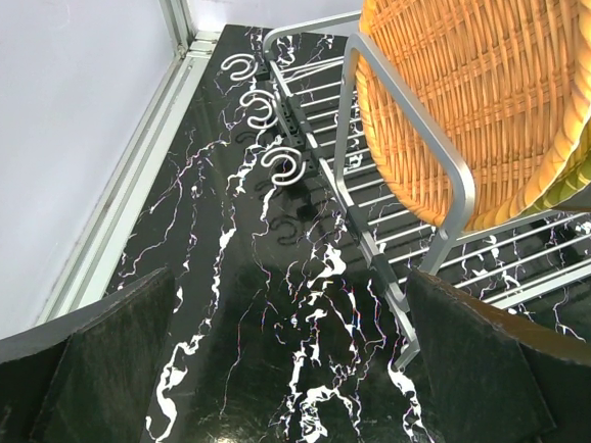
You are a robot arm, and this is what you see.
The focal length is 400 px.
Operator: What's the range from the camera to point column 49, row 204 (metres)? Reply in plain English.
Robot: Estimated at 0.449 metres.
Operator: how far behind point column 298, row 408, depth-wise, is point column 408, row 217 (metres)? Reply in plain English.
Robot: 0.104 metres.
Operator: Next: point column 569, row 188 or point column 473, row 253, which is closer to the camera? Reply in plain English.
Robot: Point column 569, row 188 is nearer.
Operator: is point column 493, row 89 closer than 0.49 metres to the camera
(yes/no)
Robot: yes
